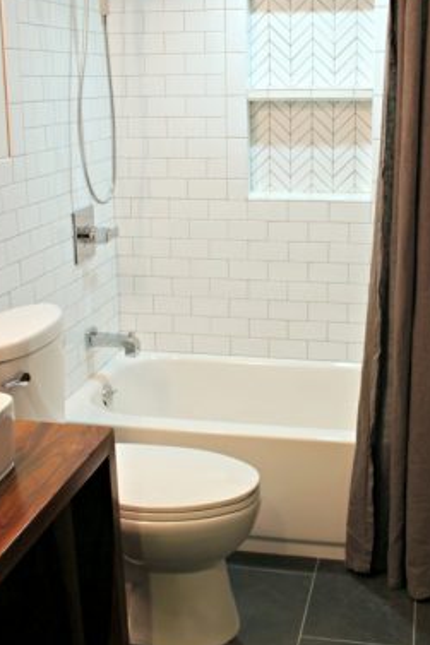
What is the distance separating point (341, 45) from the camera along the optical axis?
10.5ft

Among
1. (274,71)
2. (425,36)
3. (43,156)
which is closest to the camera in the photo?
(425,36)

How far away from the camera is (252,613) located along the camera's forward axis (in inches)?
99.4

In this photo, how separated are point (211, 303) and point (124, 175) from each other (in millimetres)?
616

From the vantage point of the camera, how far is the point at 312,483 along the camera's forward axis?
8.91 feet

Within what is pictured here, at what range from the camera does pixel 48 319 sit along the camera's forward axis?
7.74ft

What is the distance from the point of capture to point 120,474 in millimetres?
2354

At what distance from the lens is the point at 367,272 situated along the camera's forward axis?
3296mm

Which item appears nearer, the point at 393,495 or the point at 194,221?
the point at 393,495

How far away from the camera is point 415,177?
92.1 inches

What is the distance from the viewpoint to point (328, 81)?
10.6ft

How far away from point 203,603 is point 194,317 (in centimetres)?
141

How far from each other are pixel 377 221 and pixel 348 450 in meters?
0.72

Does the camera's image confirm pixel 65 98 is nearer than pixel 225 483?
No

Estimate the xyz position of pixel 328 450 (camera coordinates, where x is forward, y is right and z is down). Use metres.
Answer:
(2.67, 0.35, 0.40)

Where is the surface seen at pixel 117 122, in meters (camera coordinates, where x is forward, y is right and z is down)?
(3.38, -0.38, -0.78)

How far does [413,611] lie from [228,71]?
2.01 m

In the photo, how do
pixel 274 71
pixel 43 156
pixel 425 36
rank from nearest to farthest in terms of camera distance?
1. pixel 425 36
2. pixel 43 156
3. pixel 274 71

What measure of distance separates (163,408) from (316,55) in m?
1.49

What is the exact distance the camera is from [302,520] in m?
2.76

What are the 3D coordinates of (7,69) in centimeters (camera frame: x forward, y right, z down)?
(254, -60, -74)

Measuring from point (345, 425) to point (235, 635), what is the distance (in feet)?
3.69
